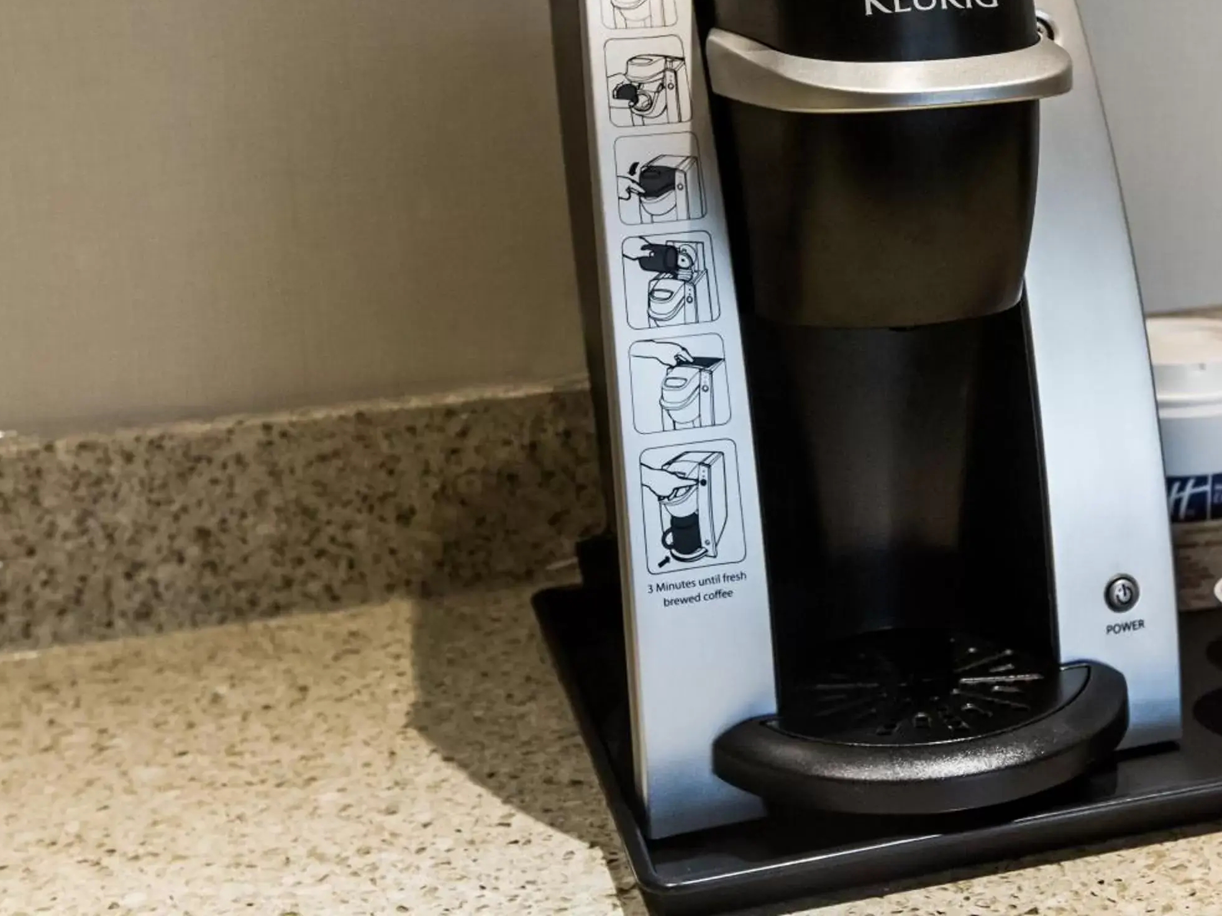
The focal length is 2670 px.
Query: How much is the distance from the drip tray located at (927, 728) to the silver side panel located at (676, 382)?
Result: roughly 5.2 inches
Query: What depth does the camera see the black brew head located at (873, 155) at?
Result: roughly 30.4 inches
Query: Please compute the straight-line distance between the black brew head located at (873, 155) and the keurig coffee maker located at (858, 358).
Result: roughly 4.6 inches
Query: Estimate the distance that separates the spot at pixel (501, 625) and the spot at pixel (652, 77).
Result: roughly 10.7 inches
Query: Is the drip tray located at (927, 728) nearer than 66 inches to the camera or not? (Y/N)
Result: Y
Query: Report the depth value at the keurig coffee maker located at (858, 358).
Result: roughly 34.3 inches
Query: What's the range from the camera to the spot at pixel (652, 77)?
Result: roughly 33.1 inches
